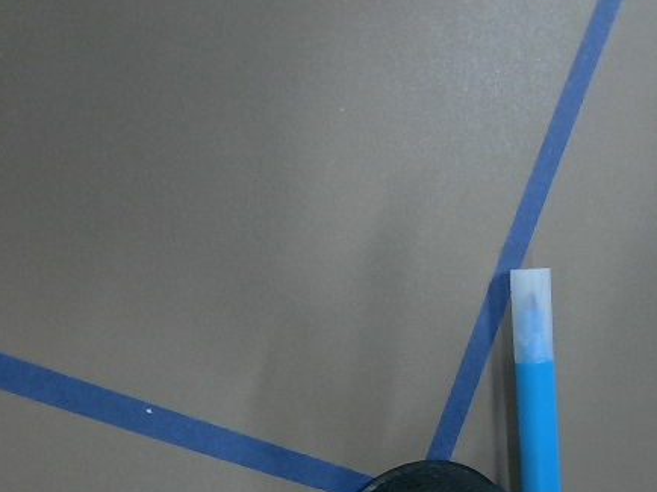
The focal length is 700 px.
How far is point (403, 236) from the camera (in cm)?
25.2
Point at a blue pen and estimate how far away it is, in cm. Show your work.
Pixel: (530, 285)
Endpoints: (516, 396), (555, 393)
Apparent span = sqrt((555 - 516)**2 + (396 - 393)**2) = 39 px
True span ~ 1.5 cm
Depth = focal length * true span / apparent span = 700 * 1.5 / 39 = 26.9 cm
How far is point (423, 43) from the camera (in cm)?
25.0
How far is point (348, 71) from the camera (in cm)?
24.0
